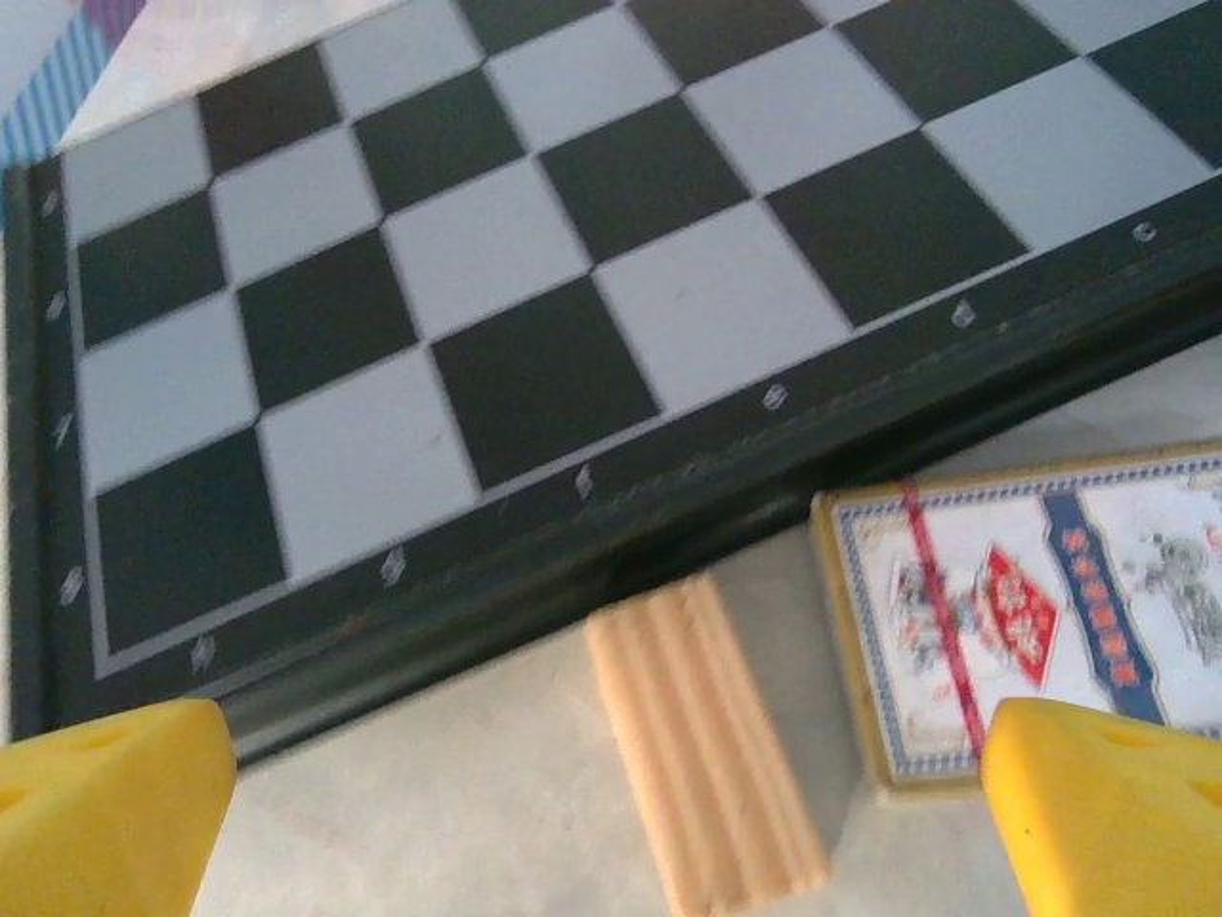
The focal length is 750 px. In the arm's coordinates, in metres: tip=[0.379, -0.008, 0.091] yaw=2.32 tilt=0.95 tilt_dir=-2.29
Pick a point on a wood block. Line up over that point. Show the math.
Wood block: at (736, 845)
Spot straight below the gripper: (647, 784)
Gap right in the image ≈ 0.016 m
Gap up in the image ≈ -0.011 m
Image right, in the arm's axes = (cos(yaw), sin(yaw)) = (cos(2.32), sin(2.32)) = (-0.681, 0.732)
Image up, in the arm's axes = (-sin(yaw), cos(yaw)) = (-0.732, -0.681)
Move = gap right * image right + gap up * image up = 0.016 * (-0.681, 0.732) + (-0.011) * (-0.732, -0.681) = (-0.003, 0.019) m
Goal = tip + move = (0.379, -0.008) + (-0.003, 0.019) = (0.376, 0.011) m
Length of the move = sqrt((-0.003)^2 + 0.019^2) = 0.019 m
Lined up to begin with (within 0.02 m)? 0.019 < 0.02, so yes
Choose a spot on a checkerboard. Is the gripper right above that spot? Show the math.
Checkerboard: at (478, 276)
Spot straight below the gripper: (647, 784)
Gap right in the image ≈ -0.032 m
Gap up in the image ≈ 0.102 m
Image right, in the arm's axes = (cos(yaw), sin(yaw)) = (cos(2.32), sin(2.32)) = (-0.681, 0.732)
Image up, in the arm's axes = (-sin(yaw), cos(yaw)) = (-0.732, -0.681)
Move = gap right * image right + gap up * image up = -0.032 * (-0.681, 0.732) + 0.102 * (-0.732, -0.681) = (-0.053, -0.093) m
Goal = tip + move = (0.379, -0.008) + (-0.053, -0.093) = (0.326, -0.101) m
Length of the move = sqrt((-0.053)^2 + (-0.093)^2) = 0.107 m
Lined up (within 0.02 m)? 0.107 >= 0.02, so no
